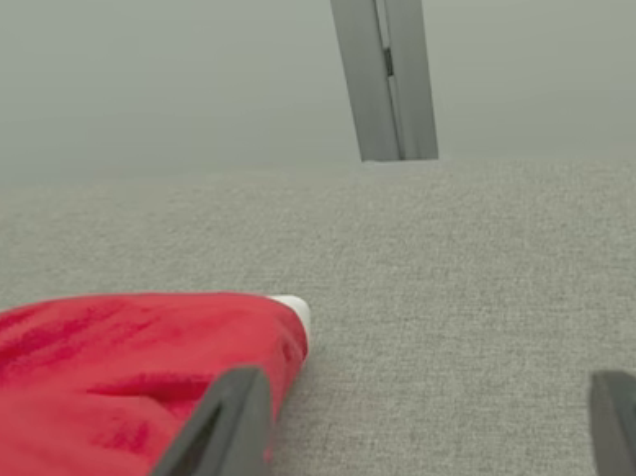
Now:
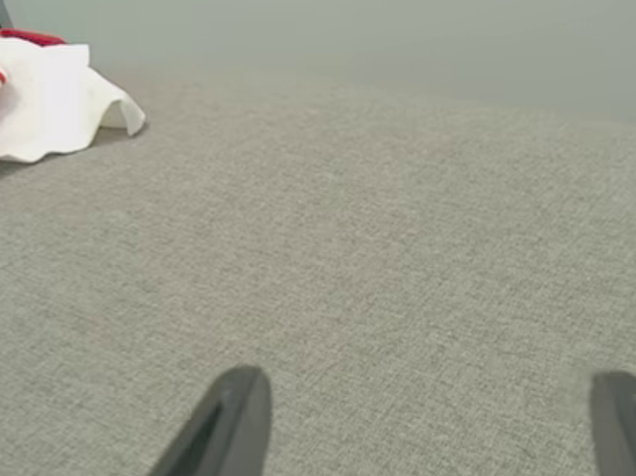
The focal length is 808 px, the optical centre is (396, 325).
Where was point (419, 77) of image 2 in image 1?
[32, 179]
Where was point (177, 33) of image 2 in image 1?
out of view
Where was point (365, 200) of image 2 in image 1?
out of view
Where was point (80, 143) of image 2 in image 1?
out of view
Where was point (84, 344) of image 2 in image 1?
out of view
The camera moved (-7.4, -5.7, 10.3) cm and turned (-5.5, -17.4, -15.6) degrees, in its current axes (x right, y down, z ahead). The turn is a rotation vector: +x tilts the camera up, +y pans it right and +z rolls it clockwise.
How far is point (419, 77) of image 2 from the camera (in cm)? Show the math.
Match in image 1: (32, 179)
Lens distortion: small
With the camera's turn undone = (32, 179) rotated by (5.5, 17.4, 15.6) degrees = (349, 55)
Disparity in x = 349 - 419 = -70 px
Pixels from centre = 349 - 396 = -47 px
Depth = (focal length · move right - pixels from centre · move ahead) / disparity = (808 · (-7.4) - (-47) · 10.3) / (-70) = (-5979.2 - (-484.1)) / (-70) = -5495.1 / (-70) = 78.5 cm
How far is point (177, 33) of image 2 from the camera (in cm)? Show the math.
Match in image 1: out of view, so can't triangulate
Depth ≈ 92.8 cm
